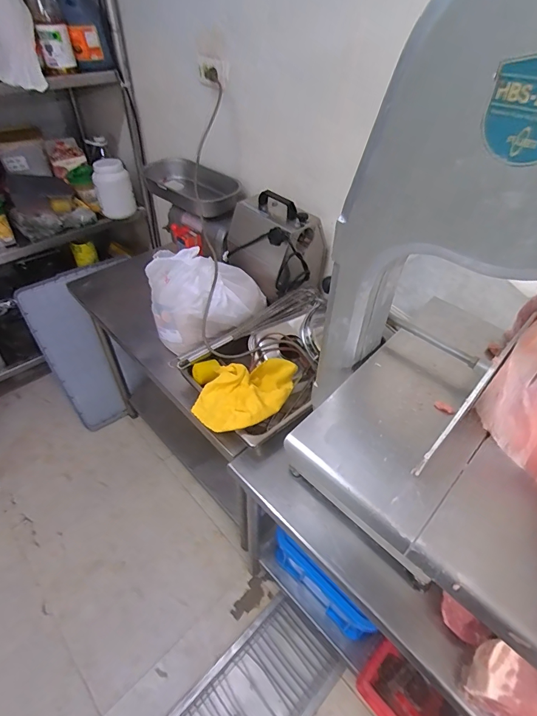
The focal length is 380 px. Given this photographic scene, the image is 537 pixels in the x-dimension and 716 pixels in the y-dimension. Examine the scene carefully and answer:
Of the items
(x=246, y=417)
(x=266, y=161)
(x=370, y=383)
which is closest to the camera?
(x=370, y=383)

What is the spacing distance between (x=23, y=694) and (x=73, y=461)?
93.0 cm

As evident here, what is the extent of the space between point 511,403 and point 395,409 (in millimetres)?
139

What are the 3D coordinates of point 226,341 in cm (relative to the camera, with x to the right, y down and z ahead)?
(-11.4, -4.4, 104.4)

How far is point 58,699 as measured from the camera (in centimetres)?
128.7

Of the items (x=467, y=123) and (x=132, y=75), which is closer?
(x=467, y=123)

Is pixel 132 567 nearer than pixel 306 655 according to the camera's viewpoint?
No

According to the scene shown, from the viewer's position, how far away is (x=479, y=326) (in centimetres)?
65.7

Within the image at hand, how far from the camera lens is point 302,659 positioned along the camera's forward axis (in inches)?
54.83

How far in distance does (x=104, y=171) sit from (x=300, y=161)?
1.04 m

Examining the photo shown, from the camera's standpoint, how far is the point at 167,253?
1.08 meters

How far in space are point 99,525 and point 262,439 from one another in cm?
124.5

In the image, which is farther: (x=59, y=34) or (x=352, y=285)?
(x=59, y=34)

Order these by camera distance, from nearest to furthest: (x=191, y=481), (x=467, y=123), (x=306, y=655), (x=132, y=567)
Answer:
(x=467, y=123) < (x=306, y=655) < (x=132, y=567) < (x=191, y=481)

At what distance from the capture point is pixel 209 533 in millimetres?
1640

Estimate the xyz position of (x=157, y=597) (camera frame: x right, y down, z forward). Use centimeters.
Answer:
(-45.0, 97.0, 155.3)

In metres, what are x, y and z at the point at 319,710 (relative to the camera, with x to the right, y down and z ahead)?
(0.166, 1.155, 1.253)

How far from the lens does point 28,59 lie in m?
1.43

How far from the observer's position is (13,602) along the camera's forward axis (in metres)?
1.44

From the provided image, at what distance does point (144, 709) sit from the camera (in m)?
1.26

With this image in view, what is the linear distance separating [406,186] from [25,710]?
73.68 inches

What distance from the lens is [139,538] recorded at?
1670 millimetres

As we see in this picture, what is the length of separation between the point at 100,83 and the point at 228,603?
6.949 feet
